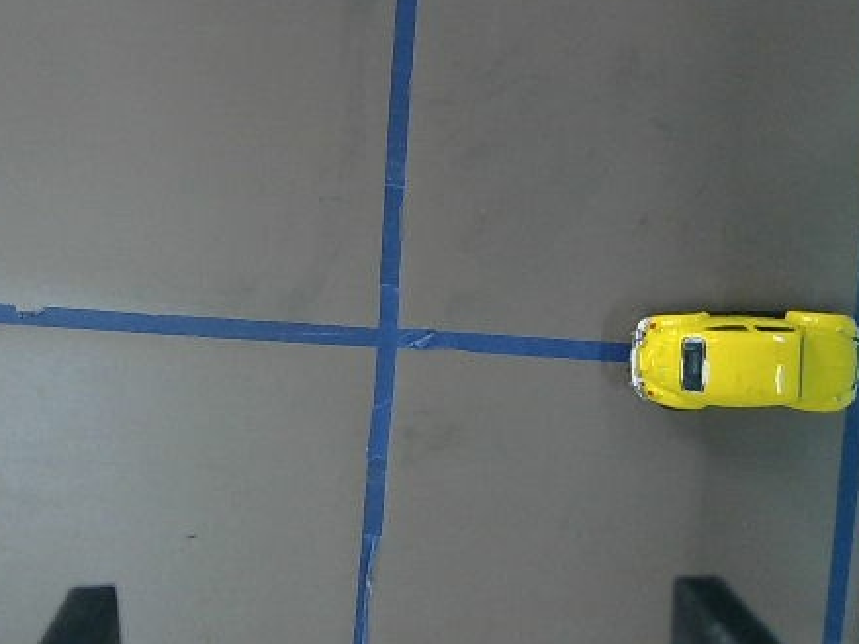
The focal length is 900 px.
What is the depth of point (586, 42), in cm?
45.0
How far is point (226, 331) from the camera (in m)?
0.46
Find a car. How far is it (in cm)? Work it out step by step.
Position in the image: (795, 359)
Endpoints: (745, 314), (745, 406)
Span in pixels = 406 - 314 = 92 px
Real span ≈ 4.4 cm
Depth = focal length × real span / span in pixels = 900 × 4.4 / 92 = 43.0 cm
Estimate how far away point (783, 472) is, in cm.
46.0
